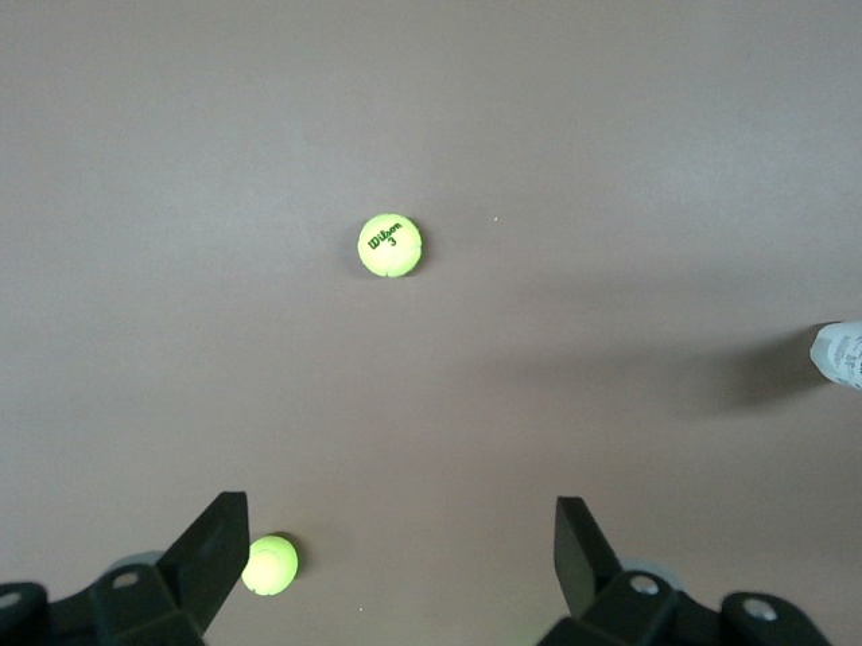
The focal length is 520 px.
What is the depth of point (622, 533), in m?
0.661
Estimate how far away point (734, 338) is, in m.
0.617
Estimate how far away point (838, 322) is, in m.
0.611
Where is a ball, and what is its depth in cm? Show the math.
Position in the image: (391, 241)
Edges: (358, 245), (420, 245)
Size in the image = 420 − 358 = 62 px
Physical size ≈ 6.6 cm
Depth = focal length × physical size / size in the image = 520 × 6.6 / 62 = 55.4 cm
